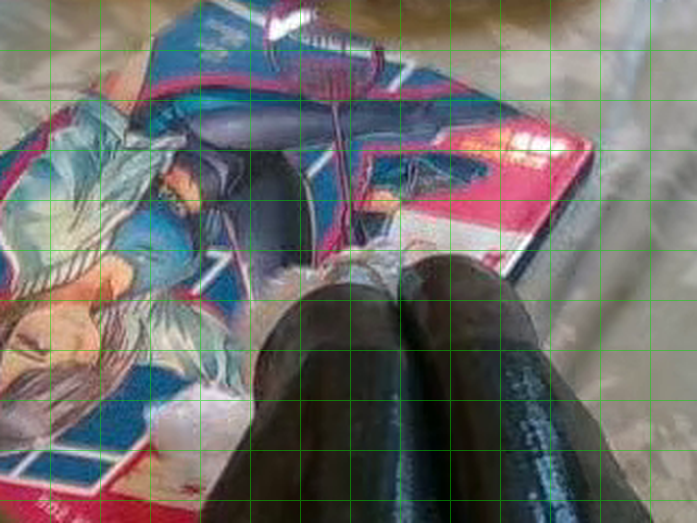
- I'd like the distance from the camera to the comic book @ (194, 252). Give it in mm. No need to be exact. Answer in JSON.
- {"value_mm": 253}
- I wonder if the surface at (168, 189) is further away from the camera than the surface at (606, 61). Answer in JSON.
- {"value": false}
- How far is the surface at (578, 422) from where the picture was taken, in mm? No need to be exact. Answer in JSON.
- {"value_mm": 70}
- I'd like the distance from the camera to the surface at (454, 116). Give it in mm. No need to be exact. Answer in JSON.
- {"value_mm": 302}
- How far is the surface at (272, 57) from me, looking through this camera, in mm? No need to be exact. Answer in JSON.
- {"value_mm": 311}
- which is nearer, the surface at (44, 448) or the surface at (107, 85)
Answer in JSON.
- {"value": "surface at (44, 448)"}
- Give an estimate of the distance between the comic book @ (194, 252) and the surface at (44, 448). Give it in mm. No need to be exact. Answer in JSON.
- {"value_mm": 70}
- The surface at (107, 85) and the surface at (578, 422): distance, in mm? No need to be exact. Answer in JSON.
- {"value_mm": 250}
